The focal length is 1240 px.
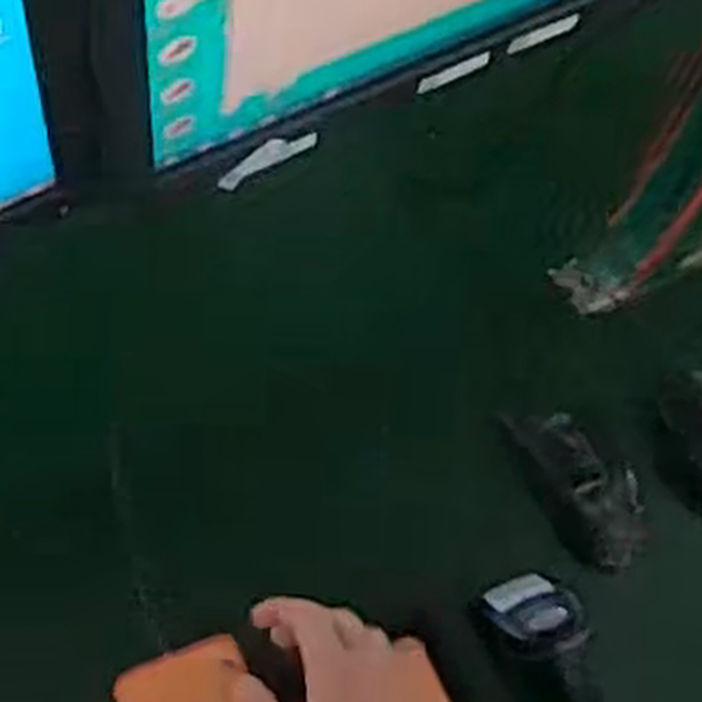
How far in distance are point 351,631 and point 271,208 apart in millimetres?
273

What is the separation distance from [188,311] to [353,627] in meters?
0.229

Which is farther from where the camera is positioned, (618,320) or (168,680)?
(618,320)

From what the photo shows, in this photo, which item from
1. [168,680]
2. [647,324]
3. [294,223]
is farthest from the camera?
[647,324]

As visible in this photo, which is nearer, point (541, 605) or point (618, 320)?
point (541, 605)

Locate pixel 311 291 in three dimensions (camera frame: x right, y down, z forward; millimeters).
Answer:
(-26, -38, 802)

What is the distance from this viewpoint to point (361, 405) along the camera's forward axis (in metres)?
0.824

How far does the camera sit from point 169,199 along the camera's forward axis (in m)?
0.755

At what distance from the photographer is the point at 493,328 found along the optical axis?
2.803 ft

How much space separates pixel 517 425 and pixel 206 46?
532 millimetres

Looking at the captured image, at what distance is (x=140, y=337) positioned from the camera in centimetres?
76.2

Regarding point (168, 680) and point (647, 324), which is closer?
point (168, 680)

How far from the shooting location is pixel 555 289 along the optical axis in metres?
0.928

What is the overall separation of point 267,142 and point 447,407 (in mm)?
411

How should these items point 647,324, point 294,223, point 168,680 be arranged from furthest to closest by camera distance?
point 647,324 → point 294,223 → point 168,680

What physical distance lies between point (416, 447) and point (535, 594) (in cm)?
12.2

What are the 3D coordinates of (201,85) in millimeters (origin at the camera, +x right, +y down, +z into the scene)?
(-49, -87, 407)

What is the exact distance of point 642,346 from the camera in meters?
0.932

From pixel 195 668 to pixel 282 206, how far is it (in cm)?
28.6

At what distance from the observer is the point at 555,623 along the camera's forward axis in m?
0.782

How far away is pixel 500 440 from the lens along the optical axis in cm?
86.9

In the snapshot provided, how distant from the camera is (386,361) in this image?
823 mm

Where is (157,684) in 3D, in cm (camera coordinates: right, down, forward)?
(-11.2, 19.2, 70.6)
